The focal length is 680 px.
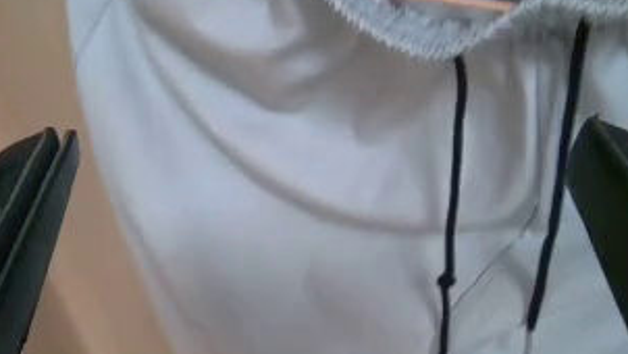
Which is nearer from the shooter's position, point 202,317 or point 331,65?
point 331,65

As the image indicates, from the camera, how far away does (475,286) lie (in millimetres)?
370

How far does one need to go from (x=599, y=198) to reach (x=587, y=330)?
0.230m

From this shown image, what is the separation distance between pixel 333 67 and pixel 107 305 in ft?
1.429

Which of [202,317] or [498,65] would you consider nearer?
[498,65]

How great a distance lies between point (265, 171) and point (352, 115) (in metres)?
0.083

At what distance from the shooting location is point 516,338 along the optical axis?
1.243ft

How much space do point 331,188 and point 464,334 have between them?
11.6cm

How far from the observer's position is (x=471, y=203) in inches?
13.43

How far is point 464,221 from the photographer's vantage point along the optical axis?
0.349 m

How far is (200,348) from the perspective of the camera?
0.527 metres

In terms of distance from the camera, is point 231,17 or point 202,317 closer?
point 231,17

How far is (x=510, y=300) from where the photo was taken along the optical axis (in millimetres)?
363

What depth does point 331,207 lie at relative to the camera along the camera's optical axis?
43.5cm

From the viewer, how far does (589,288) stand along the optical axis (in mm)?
336

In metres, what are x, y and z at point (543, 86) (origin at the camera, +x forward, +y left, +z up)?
(0.289, -0.093, 0.037)

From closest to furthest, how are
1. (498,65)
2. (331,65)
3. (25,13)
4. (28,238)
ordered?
(28,238) < (498,65) < (331,65) < (25,13)

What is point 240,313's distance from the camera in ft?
1.584

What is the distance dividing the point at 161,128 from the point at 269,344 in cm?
17.0

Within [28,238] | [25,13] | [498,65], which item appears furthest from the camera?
[25,13]

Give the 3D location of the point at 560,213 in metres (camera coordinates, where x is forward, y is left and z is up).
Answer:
(0.317, -0.110, -0.016)

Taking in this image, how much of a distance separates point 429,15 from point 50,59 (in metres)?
0.303

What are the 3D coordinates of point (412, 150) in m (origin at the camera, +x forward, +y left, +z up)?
(0.373, -0.051, 0.014)
